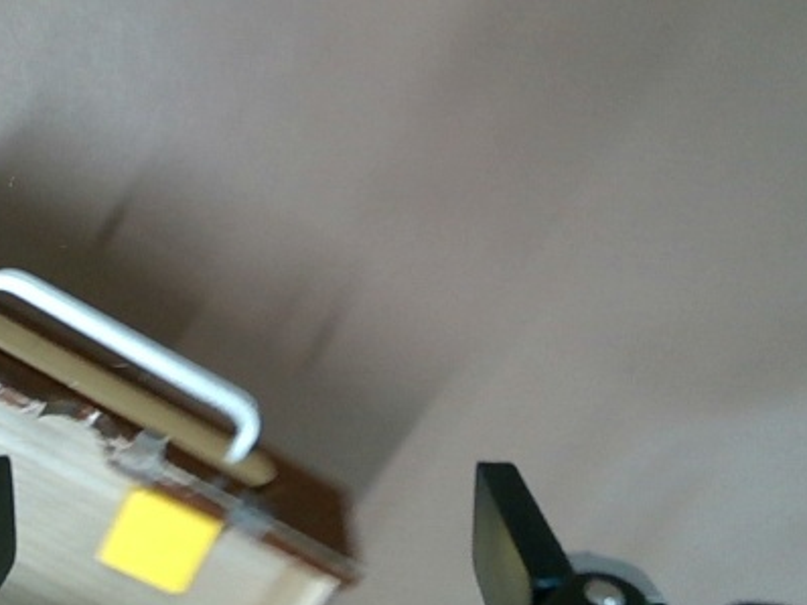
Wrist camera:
If the robot exchanged the positions of the yellow block at <161, 539> and the handle, would the yellow block at <161, 539> appear on the left or right of the handle? Answer: left
After turning this image a quarter turn counterclockwise, is the handle above or below the yellow block at <161, 539>? Answer: below
If the picture were flipped upside down, would the handle be below the yellow block at <161, 539>? Answer: yes
If the image were displayed upside down on a monitor, which of the handle or the yellow block at <161, 539> would a viewer see further up the screen? Answer: the yellow block
